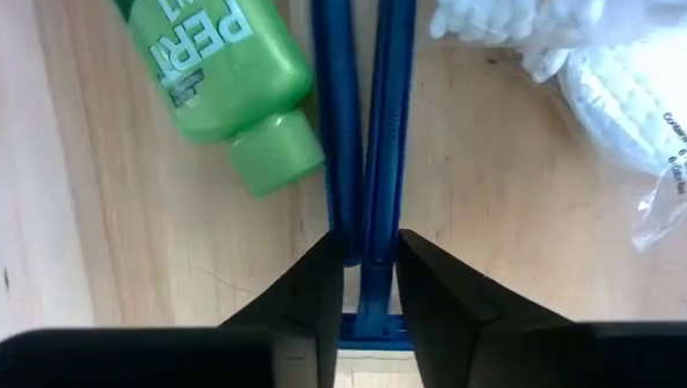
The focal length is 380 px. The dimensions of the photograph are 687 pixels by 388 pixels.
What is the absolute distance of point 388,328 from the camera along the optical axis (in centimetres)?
11.0

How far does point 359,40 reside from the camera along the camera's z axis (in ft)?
0.349

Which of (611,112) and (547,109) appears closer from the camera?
(611,112)

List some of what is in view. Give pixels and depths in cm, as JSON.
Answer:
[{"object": "dark blue razor", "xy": [372, 117], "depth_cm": 9.9}, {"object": "green bottle", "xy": [209, 59], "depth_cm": 8.6}]

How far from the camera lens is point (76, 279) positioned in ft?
0.402

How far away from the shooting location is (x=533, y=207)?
116 millimetres

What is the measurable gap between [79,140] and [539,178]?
140 mm

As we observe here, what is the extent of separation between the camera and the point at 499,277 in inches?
4.71

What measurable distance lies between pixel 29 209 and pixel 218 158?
0.064 metres

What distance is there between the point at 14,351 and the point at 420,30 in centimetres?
10.8

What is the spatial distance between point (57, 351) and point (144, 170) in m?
0.090

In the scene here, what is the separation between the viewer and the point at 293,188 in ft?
0.381

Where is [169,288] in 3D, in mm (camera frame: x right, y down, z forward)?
(-56, 30, 122)

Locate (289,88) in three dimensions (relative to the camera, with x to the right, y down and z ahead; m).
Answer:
(-0.013, -0.026, 0.092)

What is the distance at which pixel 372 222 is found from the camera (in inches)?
4.00

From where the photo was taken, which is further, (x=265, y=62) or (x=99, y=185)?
(x=99, y=185)

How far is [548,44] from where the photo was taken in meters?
0.087
